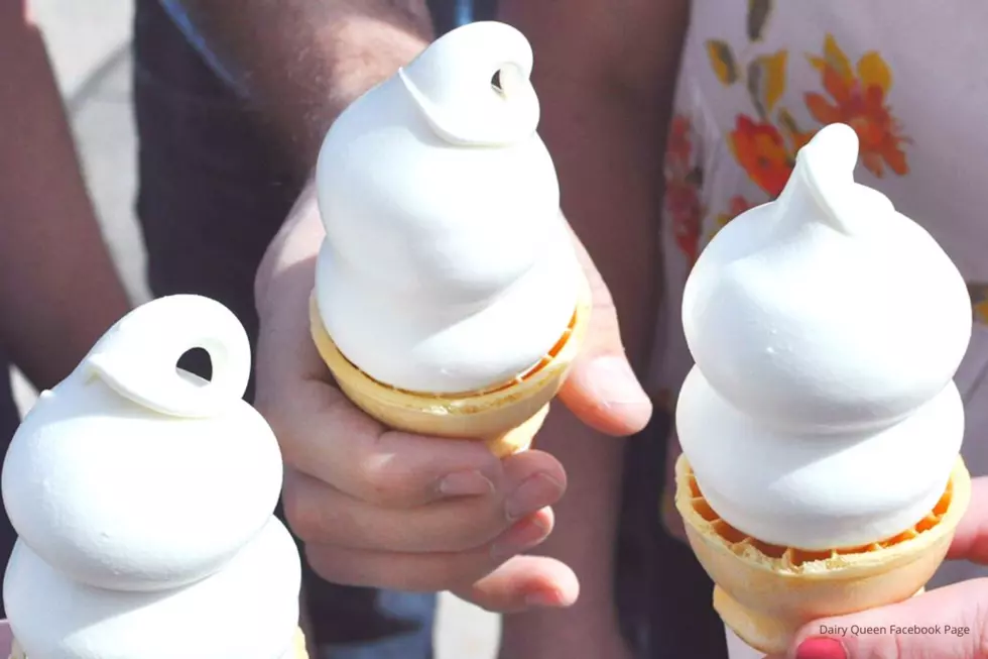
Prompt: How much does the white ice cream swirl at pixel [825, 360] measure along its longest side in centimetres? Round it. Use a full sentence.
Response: Tip to tip, the white ice cream swirl at pixel [825, 360] measures about 9 cm.

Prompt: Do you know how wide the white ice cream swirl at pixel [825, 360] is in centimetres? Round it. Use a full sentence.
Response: The true width of the white ice cream swirl at pixel [825, 360] is 5 cm.

